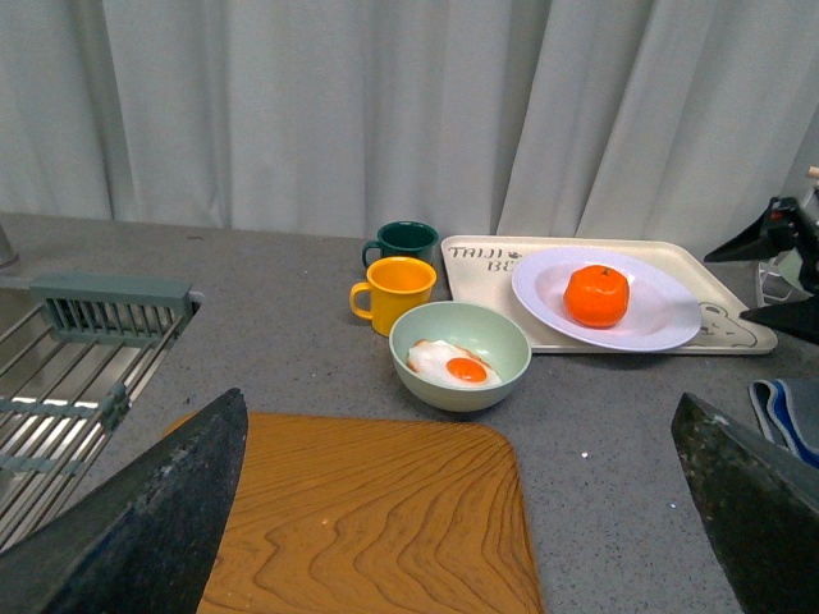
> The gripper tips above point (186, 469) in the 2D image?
Yes.
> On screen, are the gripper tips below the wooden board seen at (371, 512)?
No.
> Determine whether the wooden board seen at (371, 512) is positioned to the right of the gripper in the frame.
No.
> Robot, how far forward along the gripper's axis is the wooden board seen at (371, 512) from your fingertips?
17.1 cm or so.
